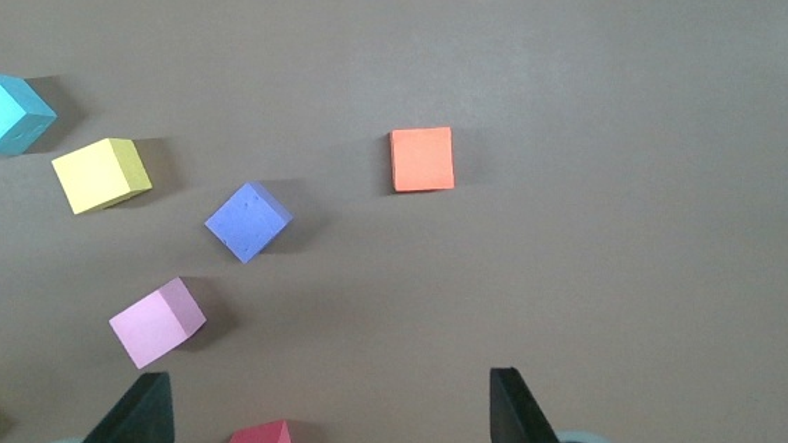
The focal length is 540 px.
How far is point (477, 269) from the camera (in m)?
0.607
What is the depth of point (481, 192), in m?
0.604
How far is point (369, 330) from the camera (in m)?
0.611
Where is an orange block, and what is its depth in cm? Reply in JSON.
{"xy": [422, 150], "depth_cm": 54.3}
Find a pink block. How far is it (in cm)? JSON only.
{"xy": [155, 324], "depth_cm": 54.9}
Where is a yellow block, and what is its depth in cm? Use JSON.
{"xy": [102, 173], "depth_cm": 54.7}
